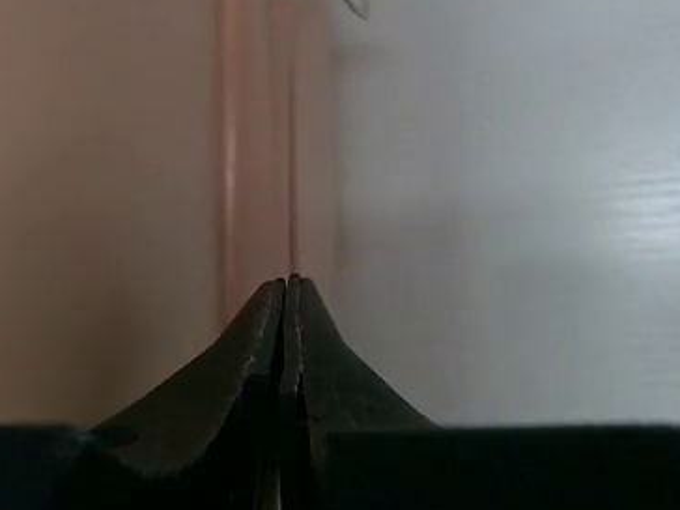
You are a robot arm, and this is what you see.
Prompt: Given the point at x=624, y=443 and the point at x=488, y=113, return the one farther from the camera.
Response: point at x=488, y=113

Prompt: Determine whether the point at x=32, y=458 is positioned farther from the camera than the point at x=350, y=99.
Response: No

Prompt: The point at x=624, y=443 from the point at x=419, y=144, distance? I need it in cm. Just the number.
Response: 27.3

